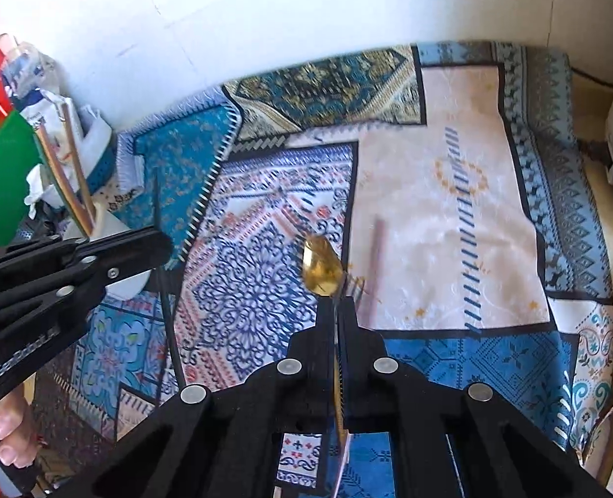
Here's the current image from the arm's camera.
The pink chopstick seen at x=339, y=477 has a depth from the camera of 6.9 in.
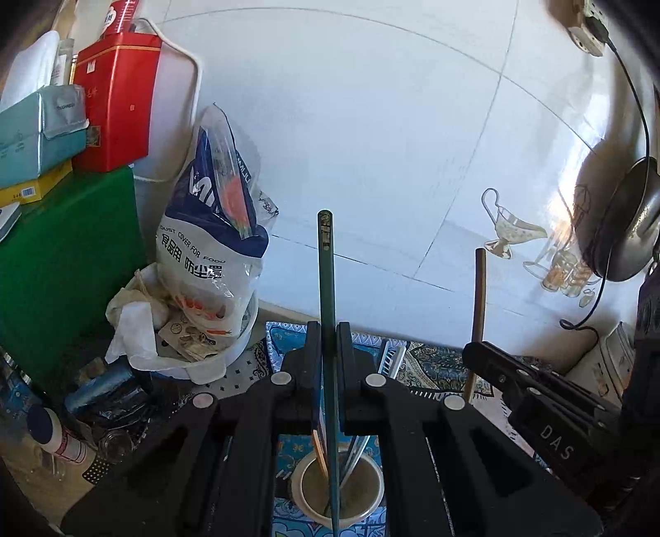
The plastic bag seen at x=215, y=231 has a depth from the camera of 8.0 in.
